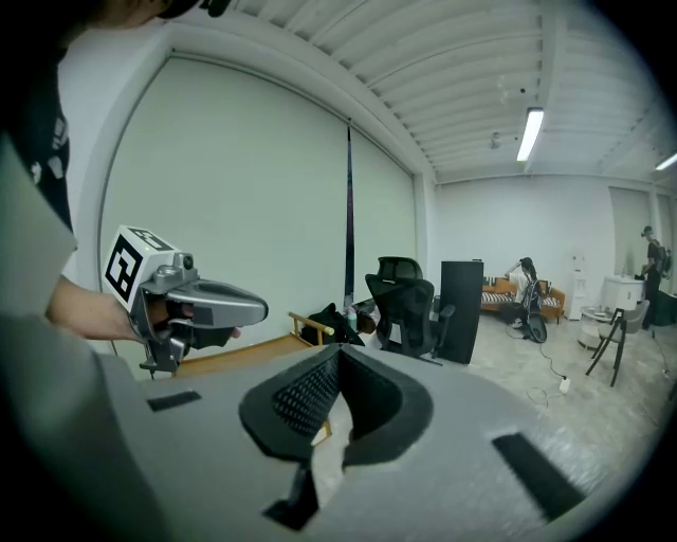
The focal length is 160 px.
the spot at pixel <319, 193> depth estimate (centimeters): 128
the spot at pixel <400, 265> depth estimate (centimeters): 102
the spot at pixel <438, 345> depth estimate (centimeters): 114
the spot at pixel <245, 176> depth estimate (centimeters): 85
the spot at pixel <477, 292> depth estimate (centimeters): 121
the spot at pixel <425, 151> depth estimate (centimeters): 240
